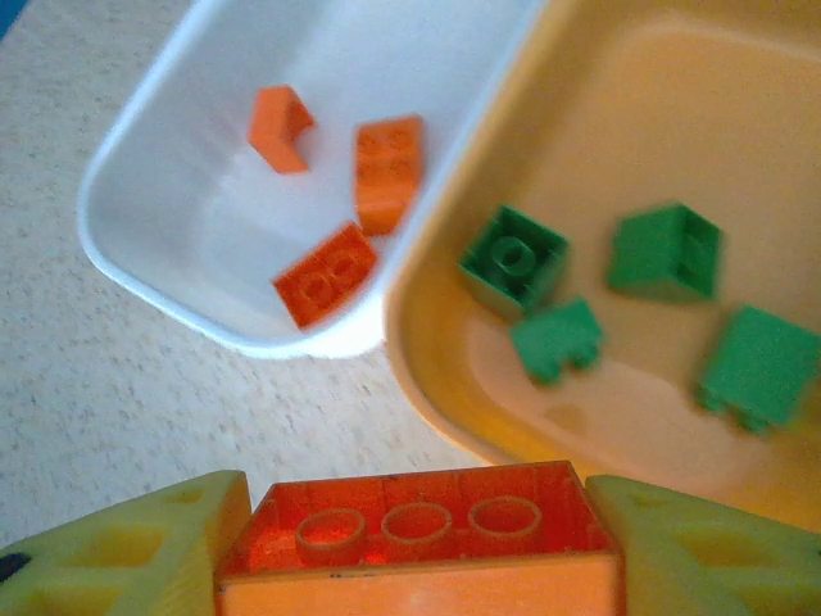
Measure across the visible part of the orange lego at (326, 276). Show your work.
Actual size ≈ 4.7 cm
Edges: (287, 307), (369, 245)
Apparent size = sqrt((369 - 287)^2 + (307 - 245)^2) = 103 px
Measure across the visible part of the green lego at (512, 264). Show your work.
Actual size ≈ 3.8 cm
Edges: (487, 304), (540, 224)
Apparent size = sqrt((540 - 487)^2 + (304 - 224)^2) = 96 px
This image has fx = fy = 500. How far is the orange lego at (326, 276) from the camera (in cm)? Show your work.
Distance from the camera = focal length * actual size / apparent size = 500 * 4.7 / 103 = 22.8 cm
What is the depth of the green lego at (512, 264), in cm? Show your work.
Distance from the camera = focal length * actual size / apparent size = 500 * 3.8 / 96 = 19.8 cm
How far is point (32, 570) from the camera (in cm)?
6.0
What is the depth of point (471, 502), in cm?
9.5
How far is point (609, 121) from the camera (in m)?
0.233
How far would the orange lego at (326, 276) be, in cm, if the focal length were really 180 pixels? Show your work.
Distance from the camera = focal length * actual size / apparent size = 180 * 4.7 / 103 = 8.2 cm
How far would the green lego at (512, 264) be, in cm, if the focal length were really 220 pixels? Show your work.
Distance from the camera = focal length * actual size / apparent size = 220 * 3.8 / 96 = 8.7 cm
